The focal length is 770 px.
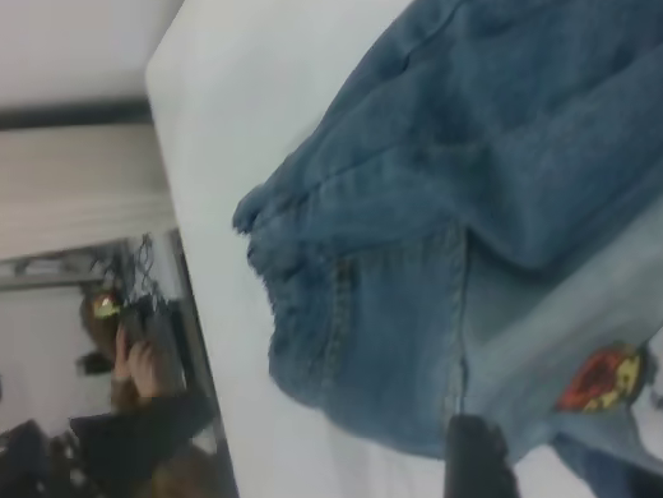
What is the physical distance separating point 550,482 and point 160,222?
867 millimetres

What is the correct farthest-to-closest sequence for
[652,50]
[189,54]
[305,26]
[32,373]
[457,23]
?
[32,373], [189,54], [305,26], [457,23], [652,50]

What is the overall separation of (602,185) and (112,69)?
0.660 meters

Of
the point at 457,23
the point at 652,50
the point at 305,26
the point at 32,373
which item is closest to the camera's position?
the point at 652,50

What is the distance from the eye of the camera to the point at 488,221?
25.8 centimetres

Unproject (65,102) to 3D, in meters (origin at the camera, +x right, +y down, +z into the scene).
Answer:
(-0.291, -0.160, 0.867)

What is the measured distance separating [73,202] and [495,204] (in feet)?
2.266

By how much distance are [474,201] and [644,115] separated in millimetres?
64

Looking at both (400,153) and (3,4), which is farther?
(3,4)

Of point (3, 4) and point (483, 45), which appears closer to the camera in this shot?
point (483, 45)

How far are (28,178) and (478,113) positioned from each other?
0.675 meters

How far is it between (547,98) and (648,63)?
0.042 meters

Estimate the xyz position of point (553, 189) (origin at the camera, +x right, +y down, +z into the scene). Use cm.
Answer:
(6.8, -1.8, 23.8)

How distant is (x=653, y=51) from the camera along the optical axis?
21.1cm

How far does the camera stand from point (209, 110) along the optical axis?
64.4 cm

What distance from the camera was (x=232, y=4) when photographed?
20.99 inches

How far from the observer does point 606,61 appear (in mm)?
232

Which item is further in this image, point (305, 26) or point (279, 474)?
point (279, 474)

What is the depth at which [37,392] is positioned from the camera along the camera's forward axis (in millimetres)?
2351

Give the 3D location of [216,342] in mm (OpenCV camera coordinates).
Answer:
(-122, 99, 822)

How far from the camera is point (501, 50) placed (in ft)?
0.882

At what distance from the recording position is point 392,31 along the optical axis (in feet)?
1.090

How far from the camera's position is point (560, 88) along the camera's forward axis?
247mm
